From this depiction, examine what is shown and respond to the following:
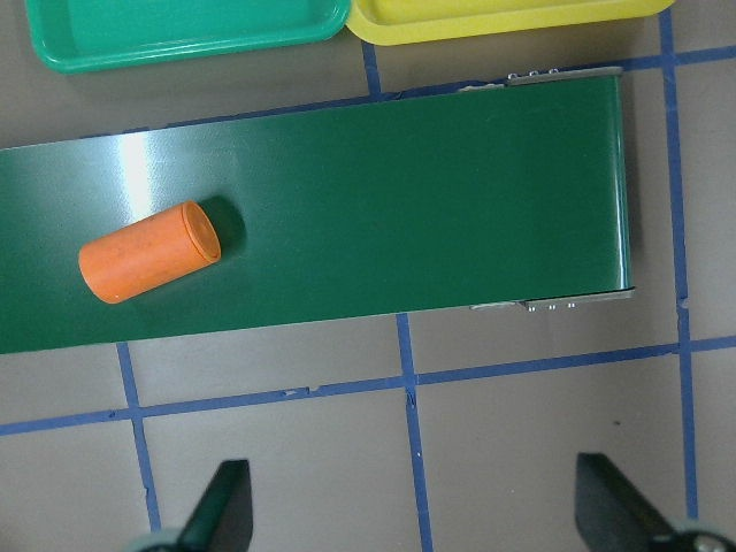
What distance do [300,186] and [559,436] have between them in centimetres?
31.1

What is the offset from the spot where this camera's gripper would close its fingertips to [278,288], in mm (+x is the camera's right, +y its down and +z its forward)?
(-78, -49, 228)

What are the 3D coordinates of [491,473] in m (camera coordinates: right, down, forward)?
(0.108, 0.176, 0.476)

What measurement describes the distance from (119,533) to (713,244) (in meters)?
0.583

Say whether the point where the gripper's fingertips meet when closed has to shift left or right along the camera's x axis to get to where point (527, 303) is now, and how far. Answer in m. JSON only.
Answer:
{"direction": "right", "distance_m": 0.101}

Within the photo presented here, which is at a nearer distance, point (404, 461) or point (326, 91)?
point (326, 91)

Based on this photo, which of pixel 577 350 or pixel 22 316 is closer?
pixel 22 316

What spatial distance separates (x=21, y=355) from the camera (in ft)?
1.546

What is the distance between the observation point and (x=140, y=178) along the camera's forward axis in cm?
38.4

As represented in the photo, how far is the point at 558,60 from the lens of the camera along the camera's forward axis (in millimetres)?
429

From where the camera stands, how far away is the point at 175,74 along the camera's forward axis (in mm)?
438

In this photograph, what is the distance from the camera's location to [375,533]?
48.7 centimetres

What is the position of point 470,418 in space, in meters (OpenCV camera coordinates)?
(0.088, 0.125, 0.470)

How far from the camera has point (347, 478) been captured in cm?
48.0

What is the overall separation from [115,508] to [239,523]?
1.430 feet

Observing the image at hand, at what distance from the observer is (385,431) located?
1.553 ft

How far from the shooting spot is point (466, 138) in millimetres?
372

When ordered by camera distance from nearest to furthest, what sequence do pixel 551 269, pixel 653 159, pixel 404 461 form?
1. pixel 551 269
2. pixel 653 159
3. pixel 404 461

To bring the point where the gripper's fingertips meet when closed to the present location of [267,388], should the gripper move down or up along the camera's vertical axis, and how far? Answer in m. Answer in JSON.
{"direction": "down", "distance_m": 0.041}

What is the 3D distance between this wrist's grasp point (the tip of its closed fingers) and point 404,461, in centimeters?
33.5

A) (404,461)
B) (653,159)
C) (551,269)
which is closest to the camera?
(551,269)

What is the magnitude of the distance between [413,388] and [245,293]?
0.567 ft

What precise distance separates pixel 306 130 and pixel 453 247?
0.435ft

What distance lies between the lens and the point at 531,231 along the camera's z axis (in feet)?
1.242

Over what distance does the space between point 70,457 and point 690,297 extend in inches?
22.14

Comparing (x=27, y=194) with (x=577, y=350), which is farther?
(x=577, y=350)

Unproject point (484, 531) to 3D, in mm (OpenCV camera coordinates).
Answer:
(104, 232, 484)
